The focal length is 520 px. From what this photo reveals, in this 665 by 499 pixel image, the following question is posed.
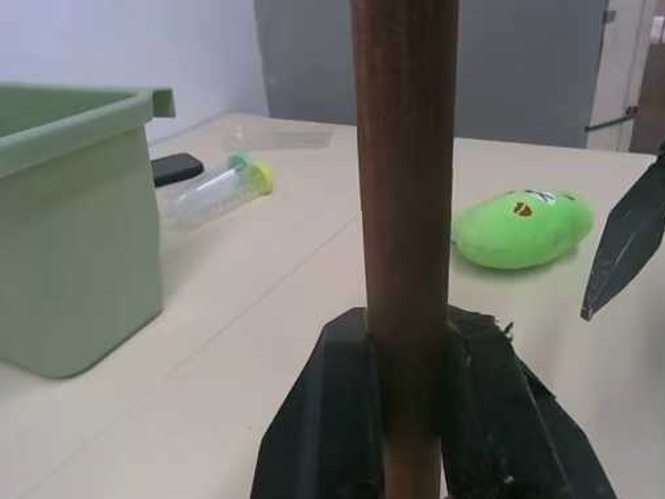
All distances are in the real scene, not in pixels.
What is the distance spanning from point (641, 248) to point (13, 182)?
259 mm

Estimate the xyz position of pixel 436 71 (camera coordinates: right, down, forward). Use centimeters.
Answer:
(1.3, -2.2, 6.6)

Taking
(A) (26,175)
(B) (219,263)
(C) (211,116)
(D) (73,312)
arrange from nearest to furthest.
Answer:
(A) (26,175), (D) (73,312), (B) (219,263), (C) (211,116)

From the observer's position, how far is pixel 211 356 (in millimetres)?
316

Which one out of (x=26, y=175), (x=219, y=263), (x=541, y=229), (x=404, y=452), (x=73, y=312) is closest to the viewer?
(x=404, y=452)

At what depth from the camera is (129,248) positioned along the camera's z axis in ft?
1.037

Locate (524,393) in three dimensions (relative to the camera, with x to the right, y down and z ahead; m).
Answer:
(0.026, 0.019, 0.067)

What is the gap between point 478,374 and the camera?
0.071m

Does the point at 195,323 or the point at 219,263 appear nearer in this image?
the point at 195,323

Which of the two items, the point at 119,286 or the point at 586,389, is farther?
the point at 119,286

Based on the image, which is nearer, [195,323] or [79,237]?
[79,237]

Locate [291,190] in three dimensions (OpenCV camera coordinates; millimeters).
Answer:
(-41, -60, 537)

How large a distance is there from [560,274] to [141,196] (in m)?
0.279

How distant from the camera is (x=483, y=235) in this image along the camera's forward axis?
13.76 inches

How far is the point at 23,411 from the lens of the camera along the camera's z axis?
11.30 inches

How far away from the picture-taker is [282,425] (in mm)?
66

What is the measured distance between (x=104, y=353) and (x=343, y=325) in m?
0.279

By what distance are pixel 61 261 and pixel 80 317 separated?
39 millimetres

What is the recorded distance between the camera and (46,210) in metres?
0.257

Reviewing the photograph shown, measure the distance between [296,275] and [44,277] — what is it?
0.566 ft

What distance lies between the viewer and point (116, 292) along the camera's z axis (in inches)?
12.38

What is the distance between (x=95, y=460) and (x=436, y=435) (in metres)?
0.229

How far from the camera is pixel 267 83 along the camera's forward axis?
93.0 centimetres
